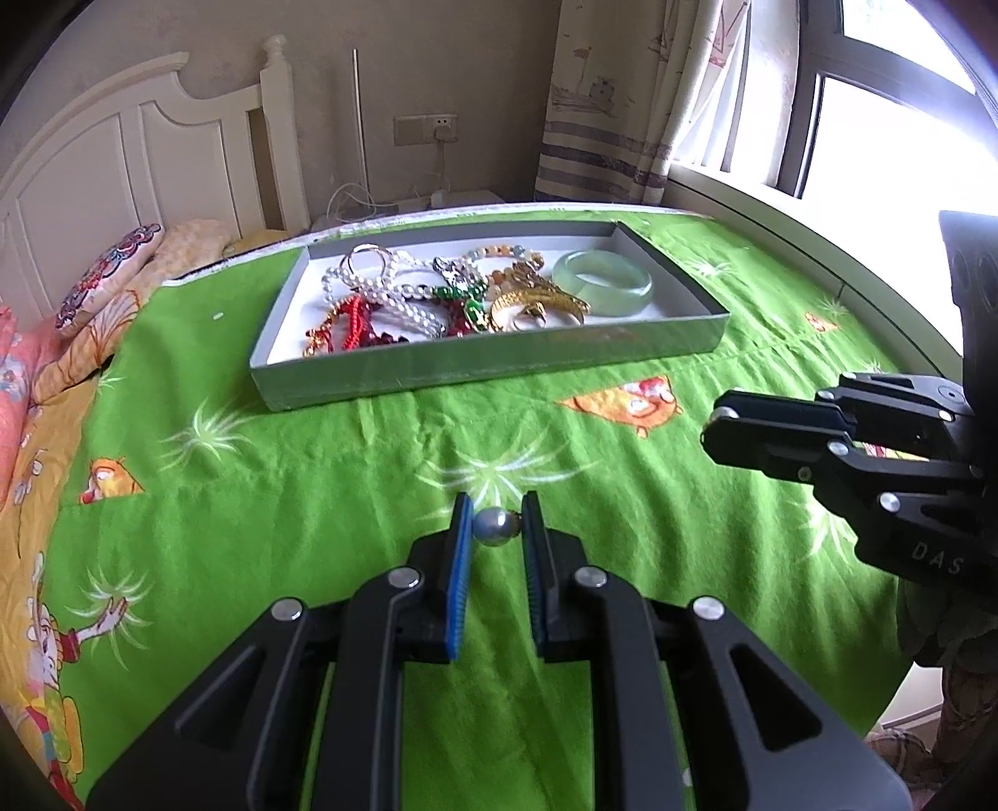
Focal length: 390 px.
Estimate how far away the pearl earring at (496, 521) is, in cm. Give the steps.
Physical size ≈ 1.3 cm
Endpoints: (496, 506), (496, 546)
Size in pixels = 546 − 506 = 40 px
Depth = focal length × physical size / size in pixels = 390 × 1.3 / 40 = 12.7 cm
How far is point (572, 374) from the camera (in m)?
0.212
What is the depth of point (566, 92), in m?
0.617
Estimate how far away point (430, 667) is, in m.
0.109
